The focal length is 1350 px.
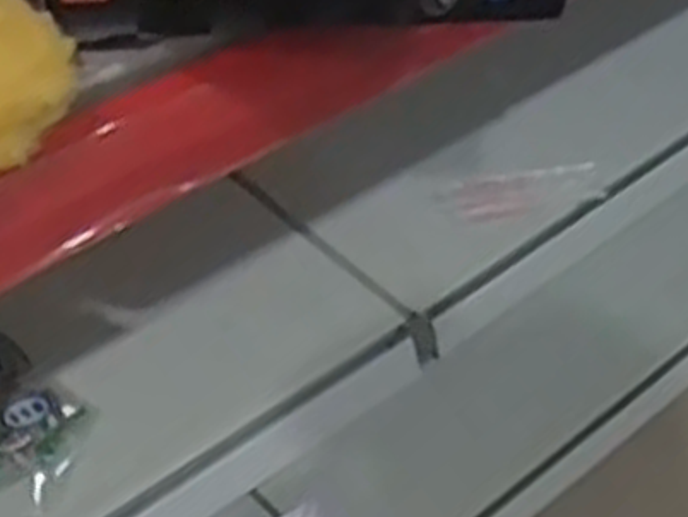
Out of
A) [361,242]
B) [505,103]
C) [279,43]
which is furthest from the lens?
[505,103]

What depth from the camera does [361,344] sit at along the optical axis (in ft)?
2.79

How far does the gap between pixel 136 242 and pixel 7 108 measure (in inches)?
25.14

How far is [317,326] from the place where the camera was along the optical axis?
845 millimetres

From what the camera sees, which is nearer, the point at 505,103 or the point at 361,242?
the point at 361,242

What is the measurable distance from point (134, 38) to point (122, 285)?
57.0cm

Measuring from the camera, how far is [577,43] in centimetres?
106.9

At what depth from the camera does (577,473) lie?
1395 millimetres

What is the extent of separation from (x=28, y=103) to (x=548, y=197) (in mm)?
605

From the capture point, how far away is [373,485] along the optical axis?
139.4 centimetres

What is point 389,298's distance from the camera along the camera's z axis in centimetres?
87.9

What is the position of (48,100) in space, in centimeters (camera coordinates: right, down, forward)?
(-9.3, -5.0, 42.0)

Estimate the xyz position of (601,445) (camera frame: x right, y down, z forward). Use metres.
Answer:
(0.255, 0.187, 1.383)

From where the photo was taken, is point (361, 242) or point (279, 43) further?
point (361, 242)

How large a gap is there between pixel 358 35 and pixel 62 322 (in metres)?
0.35

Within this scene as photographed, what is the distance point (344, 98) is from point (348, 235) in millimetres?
357

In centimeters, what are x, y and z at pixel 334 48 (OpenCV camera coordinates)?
(-0.4, -8.3, 54.2)

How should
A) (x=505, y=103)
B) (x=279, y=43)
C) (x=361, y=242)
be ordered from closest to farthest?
1. (x=279, y=43)
2. (x=361, y=242)
3. (x=505, y=103)

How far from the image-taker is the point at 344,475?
4.537 feet

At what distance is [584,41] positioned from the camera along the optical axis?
1.07m

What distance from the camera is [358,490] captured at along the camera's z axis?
1383mm

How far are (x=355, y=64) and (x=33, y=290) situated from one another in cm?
33.9
